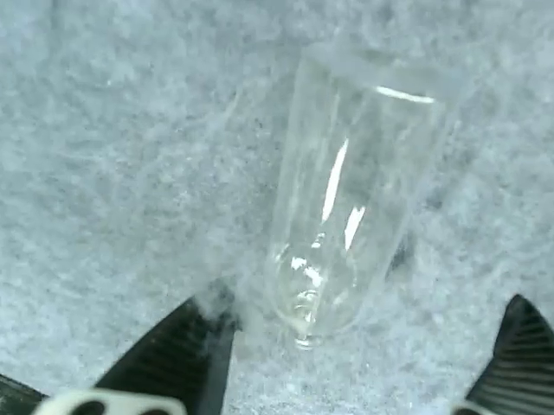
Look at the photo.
Find the depth of the spot at 79,126.
Approx. 13.7 centimeters
Tell me the distance between the camera and the spot at 247,151.
Approx. 13.8 centimeters
Estimate the real-world distance between the spot at 309,378 and the spot at 222,272.
Approx. 8.3 centimeters
Is the spot at 132,402 nearer the camera than the spot at 309,378, or is it the reverse?
The spot at 132,402
distance camera the spot at 242,336
Approx. 19.3 centimeters
From this vantage point, how far off is the spot at 222,272?
Approx. 17.0 centimeters
Compute the depth of the spot at 392,269 in camera coordinates.
Approx. 16.2 centimeters
